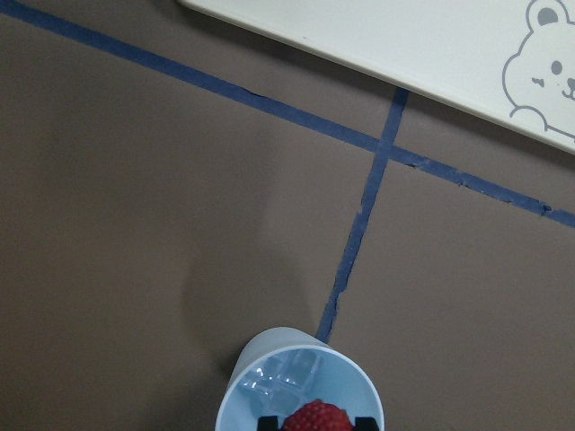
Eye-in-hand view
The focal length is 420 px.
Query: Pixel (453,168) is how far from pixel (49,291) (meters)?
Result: 0.273 meters.
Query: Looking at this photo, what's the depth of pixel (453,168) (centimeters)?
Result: 29.0 centimeters.
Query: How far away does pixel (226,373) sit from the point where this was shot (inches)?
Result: 10.4 inches.
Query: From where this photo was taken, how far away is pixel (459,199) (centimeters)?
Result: 29.0 centimeters.
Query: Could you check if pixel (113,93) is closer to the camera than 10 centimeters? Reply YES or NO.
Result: NO.
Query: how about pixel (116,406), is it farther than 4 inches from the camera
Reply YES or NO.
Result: YES.
